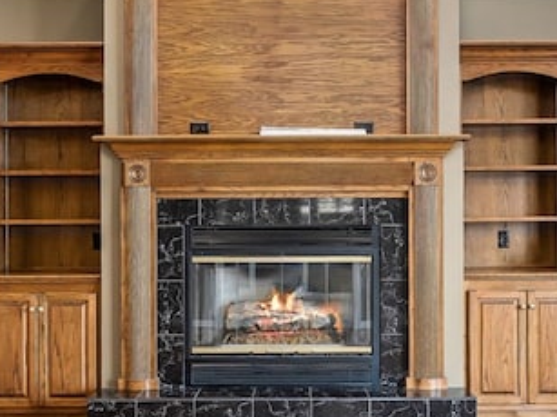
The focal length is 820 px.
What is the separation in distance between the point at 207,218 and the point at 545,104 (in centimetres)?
232

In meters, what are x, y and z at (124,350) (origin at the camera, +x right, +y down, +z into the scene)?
(-0.86, 0.79, 4.56)

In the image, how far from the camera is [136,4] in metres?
4.55

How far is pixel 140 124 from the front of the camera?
452cm

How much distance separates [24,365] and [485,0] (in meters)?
3.60

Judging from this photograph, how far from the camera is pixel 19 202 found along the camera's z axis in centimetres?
528

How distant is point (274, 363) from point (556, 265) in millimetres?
1924

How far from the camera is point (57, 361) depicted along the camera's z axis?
4722mm

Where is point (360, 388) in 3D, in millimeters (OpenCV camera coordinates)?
(447, 989, 4521)

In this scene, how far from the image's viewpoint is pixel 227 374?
4575 mm

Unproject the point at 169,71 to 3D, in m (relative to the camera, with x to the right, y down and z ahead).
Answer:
(-0.61, -0.77, 4.59)

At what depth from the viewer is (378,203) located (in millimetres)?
4593

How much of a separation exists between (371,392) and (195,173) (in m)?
1.53

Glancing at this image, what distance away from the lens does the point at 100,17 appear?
5.23 metres

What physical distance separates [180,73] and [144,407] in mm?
1830

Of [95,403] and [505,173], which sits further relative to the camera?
[505,173]

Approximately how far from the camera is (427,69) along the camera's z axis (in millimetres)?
4554

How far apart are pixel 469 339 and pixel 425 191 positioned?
907 millimetres

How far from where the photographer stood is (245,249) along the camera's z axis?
181 inches
